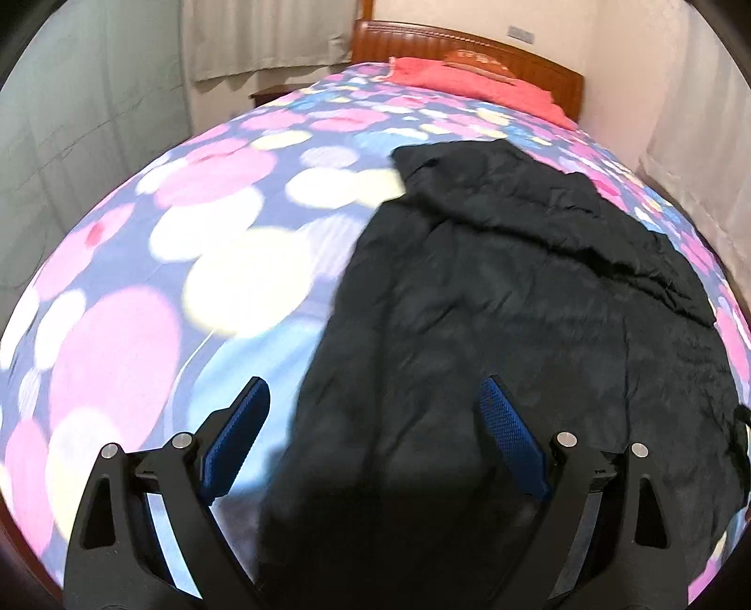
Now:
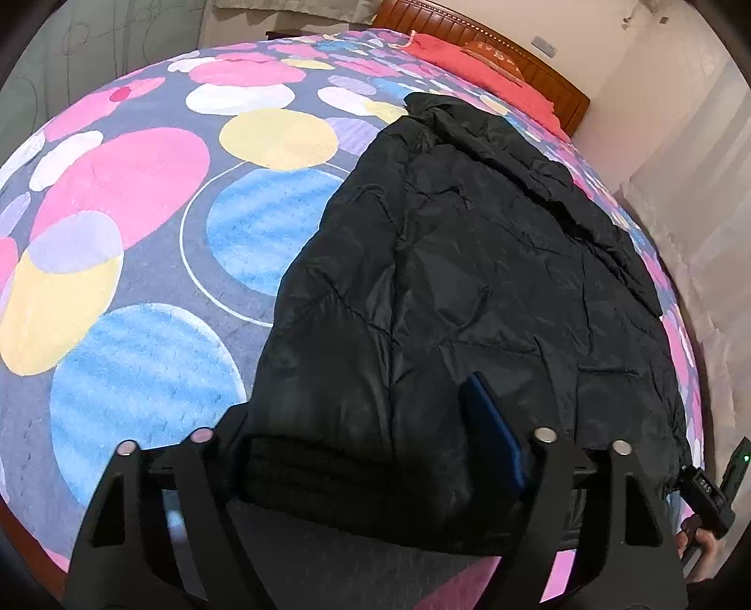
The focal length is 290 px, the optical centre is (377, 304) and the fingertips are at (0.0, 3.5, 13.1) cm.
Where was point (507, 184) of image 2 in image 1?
[524, 250]
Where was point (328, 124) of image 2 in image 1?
[301, 236]
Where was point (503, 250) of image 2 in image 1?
[526, 374]
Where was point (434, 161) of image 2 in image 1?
[427, 266]
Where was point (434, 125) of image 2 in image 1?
[424, 201]
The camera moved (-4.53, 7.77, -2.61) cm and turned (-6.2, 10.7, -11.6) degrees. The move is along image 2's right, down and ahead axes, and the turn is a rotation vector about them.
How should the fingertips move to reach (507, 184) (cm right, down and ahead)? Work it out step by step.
Match in image 1: (524, 250)
Lens distortion: too large to triangulate
Estimated depth ≈ 25.5 cm
Right of the camera ≈ 13.2 cm
Down from the camera ≈ -12.2 cm
From the fingertips = (right, down, depth) - fingertips = (13.2, -12.2, 25.5) - (0.0, 3.5, 13.1) = (13.2, -15.7, 12.4) cm
If I closed now, would that point be between the fingertips? no
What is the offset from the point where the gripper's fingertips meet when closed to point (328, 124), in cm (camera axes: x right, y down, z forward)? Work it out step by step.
Match in image 1: (301, 236)
Lens distortion: too large to triangulate
Estimated depth ≈ 24.3 cm
Right of the camera ≈ -4.9 cm
Down from the camera ≈ -17.8 cm
From the fingertips = (right, down, depth) - fingertips = (-4.9, -17.8, 24.3) - (0.0, 3.5, 13.1) = (-4.9, -21.3, 11.2) cm
If I closed now, would that point be between the fingertips? no
